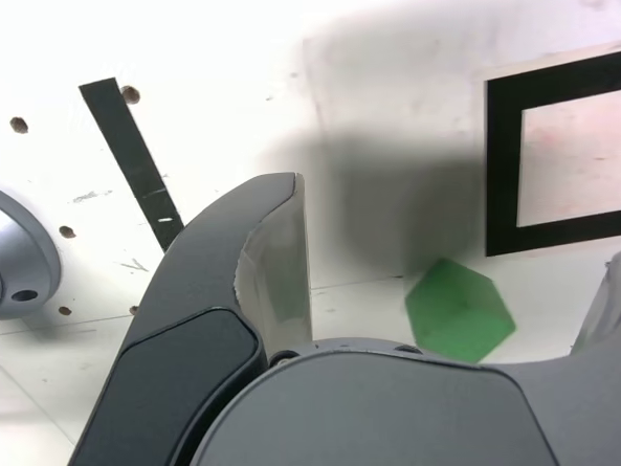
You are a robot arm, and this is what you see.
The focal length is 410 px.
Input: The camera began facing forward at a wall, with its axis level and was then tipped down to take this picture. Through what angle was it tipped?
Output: 56°
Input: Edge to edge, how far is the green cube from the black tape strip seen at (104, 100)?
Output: 143 mm
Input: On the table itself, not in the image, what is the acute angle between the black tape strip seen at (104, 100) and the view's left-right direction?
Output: 76°
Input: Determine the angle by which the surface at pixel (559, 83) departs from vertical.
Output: 90°
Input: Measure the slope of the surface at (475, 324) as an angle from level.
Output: 12°
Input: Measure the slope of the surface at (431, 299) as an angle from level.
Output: 89°
